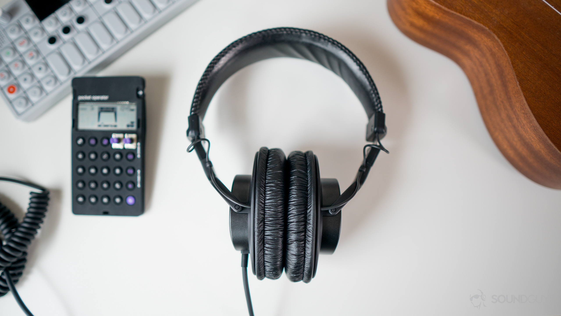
depth of the pocket operator device at x=109, y=145
Use cm. No need to be exact. Number only.
28
please estimate depth for the padded headband at x=288, y=49
Use cm. No need to be exact. Number only.
26
Is the wrinkled leather ear pad at x=260, y=212 in front of the spot at pixel x=503, y=194, as seen from the camera? True or false?
True
Who's farther from the camera here, the spot at pixel x=16, y=73 or the headphone ear cup at x=311, y=218?
spot at pixel x=16, y=73
Distance, the spot at pixel x=503, y=194 to the pocket operator device at x=109, y=145 in cm? No need to be exact. Number only.
35
what depth is the spot at pixel x=199, y=224 at
Use cm. No need to be exact. Number only.
28
